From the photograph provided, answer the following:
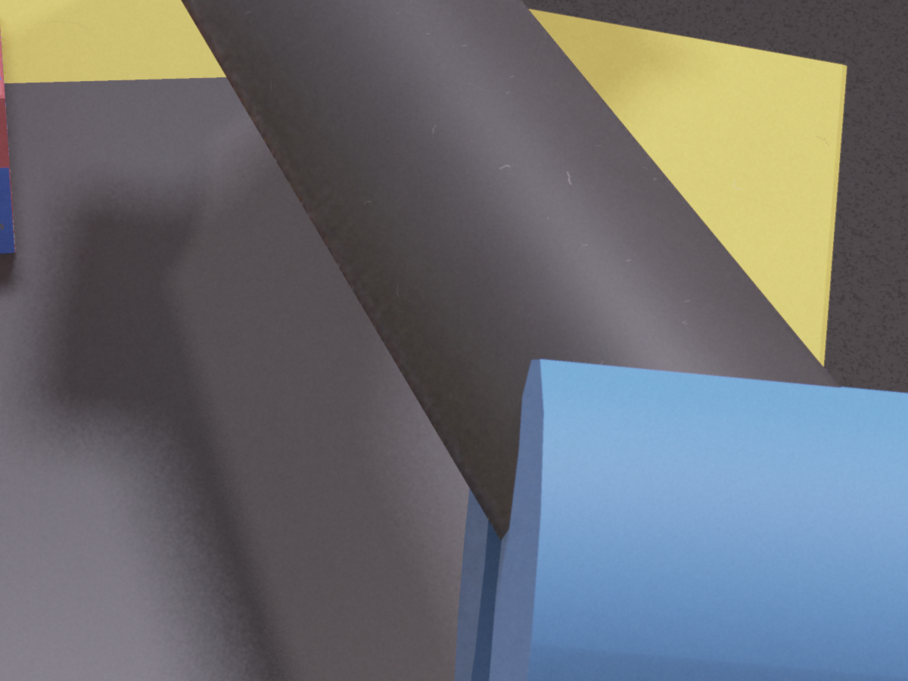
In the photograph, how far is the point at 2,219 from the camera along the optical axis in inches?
31.92

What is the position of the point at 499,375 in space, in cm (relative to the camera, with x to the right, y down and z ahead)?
(0.8, 0.6, 43.1)

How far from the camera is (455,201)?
18.12 inches

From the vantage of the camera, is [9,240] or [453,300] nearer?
[453,300]

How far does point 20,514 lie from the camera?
0.756 metres

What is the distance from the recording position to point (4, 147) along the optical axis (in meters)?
0.785

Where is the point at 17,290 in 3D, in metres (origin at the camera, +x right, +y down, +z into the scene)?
(-0.148, -0.017, 0.815)

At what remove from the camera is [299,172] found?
1.694 ft

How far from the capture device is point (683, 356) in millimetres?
411

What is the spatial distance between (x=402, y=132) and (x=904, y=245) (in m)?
1.664

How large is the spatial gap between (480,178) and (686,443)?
0.344 ft

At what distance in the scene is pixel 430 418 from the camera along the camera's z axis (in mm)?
470

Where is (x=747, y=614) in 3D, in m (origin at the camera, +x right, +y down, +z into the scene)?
(0.044, 0.041, 0.360)

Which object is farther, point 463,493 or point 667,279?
point 463,493

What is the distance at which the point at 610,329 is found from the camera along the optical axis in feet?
1.378

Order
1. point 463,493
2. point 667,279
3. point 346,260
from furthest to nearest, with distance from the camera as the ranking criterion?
point 463,493
point 346,260
point 667,279

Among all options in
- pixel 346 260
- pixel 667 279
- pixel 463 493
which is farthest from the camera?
pixel 463 493

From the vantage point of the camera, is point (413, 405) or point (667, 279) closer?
point (667, 279)

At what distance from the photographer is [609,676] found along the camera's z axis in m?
0.359

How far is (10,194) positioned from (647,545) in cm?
48.1

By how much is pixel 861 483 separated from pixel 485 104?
13.9 cm

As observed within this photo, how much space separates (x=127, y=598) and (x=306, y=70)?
10.69 inches

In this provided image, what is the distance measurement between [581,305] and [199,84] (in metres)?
0.482
